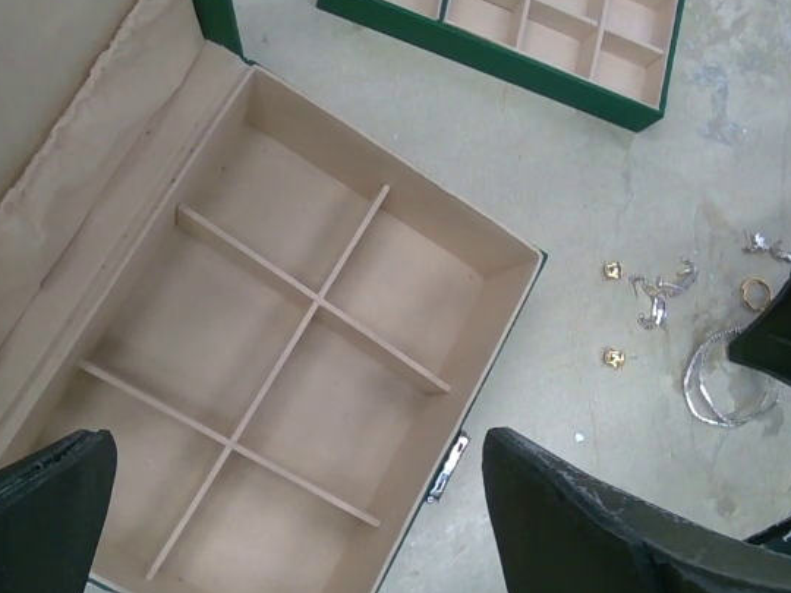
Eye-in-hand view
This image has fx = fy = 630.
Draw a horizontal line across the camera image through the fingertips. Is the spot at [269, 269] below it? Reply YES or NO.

NO

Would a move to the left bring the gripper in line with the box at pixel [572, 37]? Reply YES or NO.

NO

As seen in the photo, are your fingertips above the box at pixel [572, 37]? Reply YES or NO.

NO

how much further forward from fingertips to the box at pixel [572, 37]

approximately 32 centimetres

